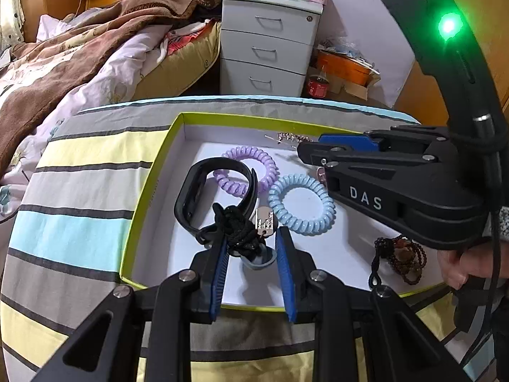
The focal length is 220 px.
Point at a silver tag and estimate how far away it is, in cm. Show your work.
Position in the image: (263, 213)
Endpoints: (264, 206), (264, 237)
Span in pixels = 237 − 206 = 31 px
Physical span ≈ 1.7 cm
Distance = focal length × physical span ÷ span in pixels = 220 × 1.7 ÷ 31 = 12.1 cm
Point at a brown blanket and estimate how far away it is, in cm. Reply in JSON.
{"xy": [82, 57], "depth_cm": 49.0}
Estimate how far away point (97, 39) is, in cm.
55.0
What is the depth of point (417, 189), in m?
0.06
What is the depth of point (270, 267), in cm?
14.1
